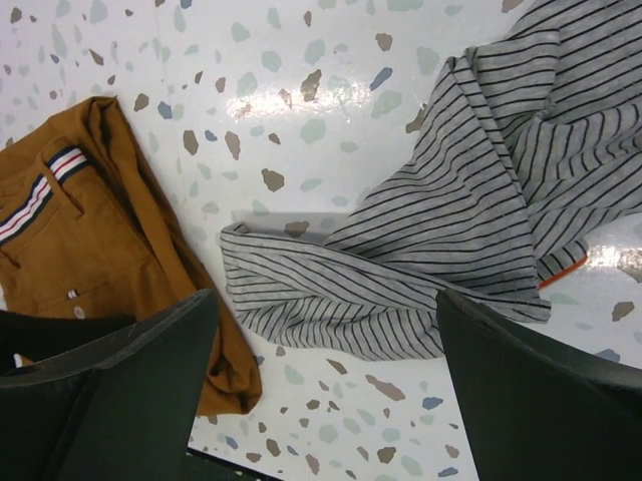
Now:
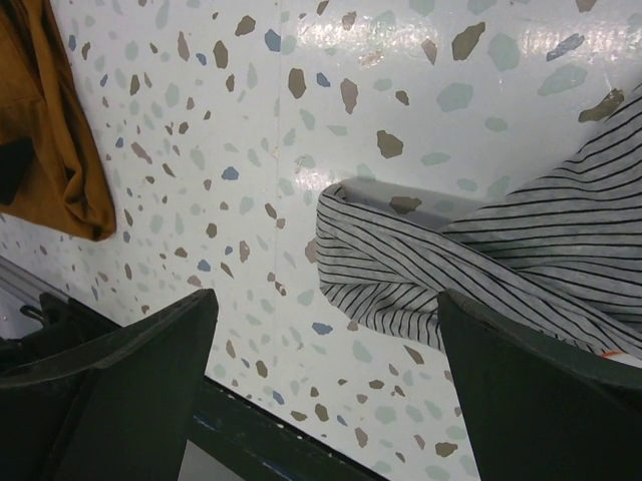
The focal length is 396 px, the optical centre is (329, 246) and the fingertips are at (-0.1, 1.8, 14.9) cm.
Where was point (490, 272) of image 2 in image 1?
[357, 267]
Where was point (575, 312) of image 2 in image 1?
[426, 286]
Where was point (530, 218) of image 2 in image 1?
[383, 217]
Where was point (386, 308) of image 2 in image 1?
[297, 324]
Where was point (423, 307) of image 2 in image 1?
[324, 314]
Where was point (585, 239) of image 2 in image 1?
[427, 225]
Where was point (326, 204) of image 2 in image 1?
[226, 240]
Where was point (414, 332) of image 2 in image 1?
[319, 338]
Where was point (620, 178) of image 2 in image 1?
[441, 171]
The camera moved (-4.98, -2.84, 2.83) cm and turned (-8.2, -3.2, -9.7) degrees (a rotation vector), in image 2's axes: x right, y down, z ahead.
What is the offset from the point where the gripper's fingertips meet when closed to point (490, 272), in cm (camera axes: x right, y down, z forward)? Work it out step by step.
Match in image 1: (357, 267)
Lens distortion: small
Corrected for the turn = (357, 267) rotated by (8.2, 3.2, 9.7) degrees = (380, 217)
Shift in x = 380 - 490 = -110 px
Pixels from centre = 380 - 329 = 51 px
Depth = (focal length * move right - pixels from centre * move ahead) / shift = (396 * (-4.98) - 51 * 2.83) / (-110) = (-1972.08 - 144.33) / (-110) = -2116.41 / (-110) = 19.2 cm
Right of the camera = (x - centre x) * depth / focal length = (490 - 329) * 19.2 / 396 = 7.8 cm
Down from the camera = (y - centre y) * depth / focal length = (272 - 246) * 19.2 / 396 = 1.3 cm
From the fingertips = (right, down, depth) - fingertips = (7.8, 1.3, 19.2) - (-0.1, 1.8, 14.9) = (7.9, -0.5, 4.3) cm
Between the fingers? no
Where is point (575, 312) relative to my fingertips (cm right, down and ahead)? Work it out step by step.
Match in image 1: (426, 286)
Lens distortion: small
Corrected for the turn = (426, 286) rotated by (8.2, 3.2, 9.7) degrees = (445, 247)
Shift in x = 445 - 575 = -130 px
Pixels from centre = 445 - 329 = 116 px
Depth = (focal length * move right - pixels from centre * move ahead) / shift = (396 * (-4.98) - 116 * 2.83) / (-130) = (-1972.08 - 328.28) / (-130) = -2300.36 / (-130) = 17.7 cm
Right of the camera ≈ 11.2 cm
Down from the camera ≈ 3.0 cm
From the fingertips = (right, down, depth) - fingertips = (11.2, 3.0, 17.7) - (-0.1, 1.8, 14.9) = (11.3, 1.2, 2.8) cm
Between the fingers? no
